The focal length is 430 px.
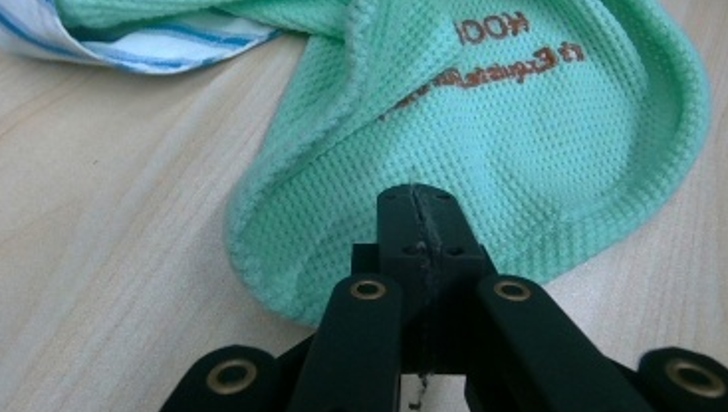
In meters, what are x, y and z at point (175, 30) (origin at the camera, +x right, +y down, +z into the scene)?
(-0.055, -0.052, 0.126)

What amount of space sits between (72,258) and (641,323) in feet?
0.482

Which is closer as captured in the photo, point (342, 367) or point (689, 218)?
point (342, 367)

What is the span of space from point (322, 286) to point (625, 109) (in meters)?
0.113

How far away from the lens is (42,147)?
0.116 meters

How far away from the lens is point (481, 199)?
0.393ft

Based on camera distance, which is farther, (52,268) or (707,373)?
(52,268)

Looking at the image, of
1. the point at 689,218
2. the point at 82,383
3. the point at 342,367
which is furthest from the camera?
the point at 689,218

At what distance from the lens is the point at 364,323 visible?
6.2 centimetres

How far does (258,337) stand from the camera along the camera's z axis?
0.102 m

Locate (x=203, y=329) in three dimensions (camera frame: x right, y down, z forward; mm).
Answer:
(-38, 30, 104)

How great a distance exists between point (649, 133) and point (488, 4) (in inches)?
2.61

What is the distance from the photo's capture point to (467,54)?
13.3cm

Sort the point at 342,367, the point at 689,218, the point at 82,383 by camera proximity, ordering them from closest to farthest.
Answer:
the point at 342,367, the point at 82,383, the point at 689,218

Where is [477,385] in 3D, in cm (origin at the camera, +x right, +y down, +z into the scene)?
(1.9, 3.0, 7.1)

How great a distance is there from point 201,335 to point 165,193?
0.038 m

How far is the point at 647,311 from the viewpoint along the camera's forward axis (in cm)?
11.4

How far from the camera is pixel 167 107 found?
122mm

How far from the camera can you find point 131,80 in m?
0.124

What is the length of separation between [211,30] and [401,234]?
0.092 meters

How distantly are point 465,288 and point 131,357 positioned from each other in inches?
3.10

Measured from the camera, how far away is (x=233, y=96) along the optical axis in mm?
125

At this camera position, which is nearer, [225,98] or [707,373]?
[707,373]
